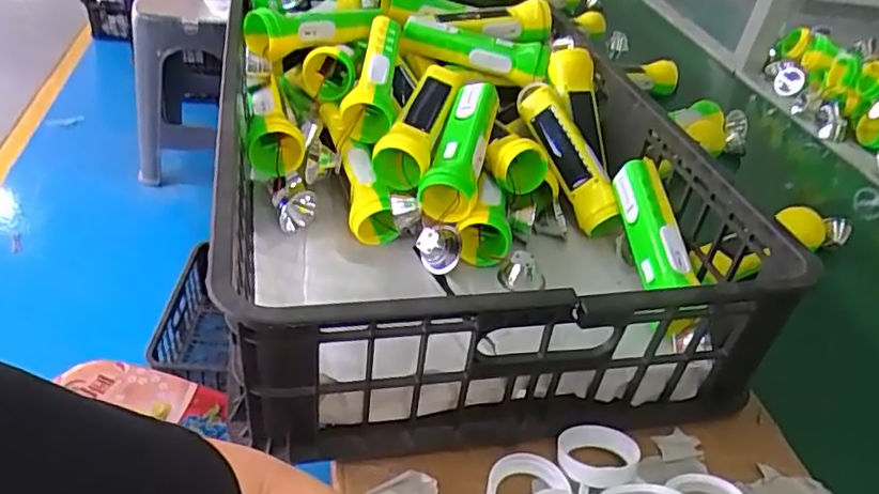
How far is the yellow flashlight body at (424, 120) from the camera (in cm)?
61.4
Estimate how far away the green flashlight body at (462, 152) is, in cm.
59.5
